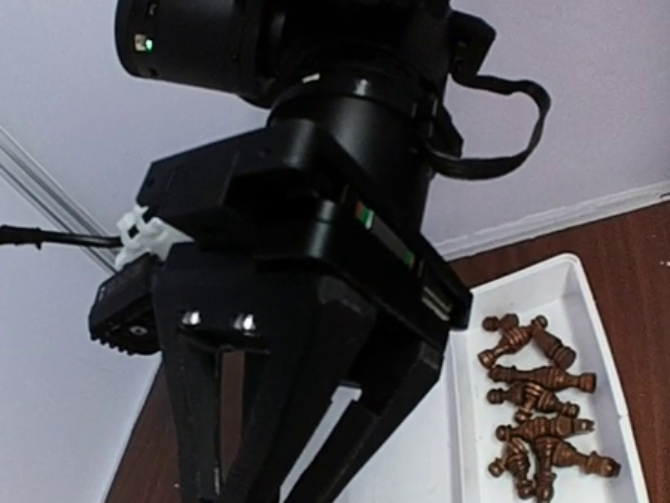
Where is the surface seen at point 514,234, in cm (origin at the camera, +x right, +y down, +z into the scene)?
(16.8, -1.8, 45.0)

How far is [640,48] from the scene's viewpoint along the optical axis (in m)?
0.341

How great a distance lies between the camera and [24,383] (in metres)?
0.497

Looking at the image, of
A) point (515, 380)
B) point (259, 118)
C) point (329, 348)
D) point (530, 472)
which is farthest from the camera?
point (259, 118)

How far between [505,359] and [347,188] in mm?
281

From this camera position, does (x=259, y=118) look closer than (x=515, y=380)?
No

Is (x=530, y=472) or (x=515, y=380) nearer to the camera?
(x=530, y=472)

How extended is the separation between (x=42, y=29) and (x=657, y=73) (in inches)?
22.93

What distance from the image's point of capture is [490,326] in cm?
37.1

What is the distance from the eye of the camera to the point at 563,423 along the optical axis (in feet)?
0.908

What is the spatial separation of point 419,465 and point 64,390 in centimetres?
44.7

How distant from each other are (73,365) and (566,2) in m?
0.652

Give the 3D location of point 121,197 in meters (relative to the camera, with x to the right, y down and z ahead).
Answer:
(-0.266, -0.072, 0.587)

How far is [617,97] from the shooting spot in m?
0.377

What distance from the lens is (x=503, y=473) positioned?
28.7 cm

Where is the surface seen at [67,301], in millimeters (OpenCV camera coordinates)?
(-344, 59, 581)

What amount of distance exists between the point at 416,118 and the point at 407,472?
0.875 feet

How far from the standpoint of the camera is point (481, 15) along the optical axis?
360 mm

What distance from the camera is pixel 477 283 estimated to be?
0.425 meters

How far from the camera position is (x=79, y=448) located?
52.7 cm

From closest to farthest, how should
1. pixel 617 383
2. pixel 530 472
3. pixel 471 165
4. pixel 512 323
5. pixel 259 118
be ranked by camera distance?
1. pixel 471 165
2. pixel 617 383
3. pixel 530 472
4. pixel 512 323
5. pixel 259 118

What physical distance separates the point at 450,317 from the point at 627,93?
13.42 inches

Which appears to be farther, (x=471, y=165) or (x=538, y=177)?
(x=538, y=177)
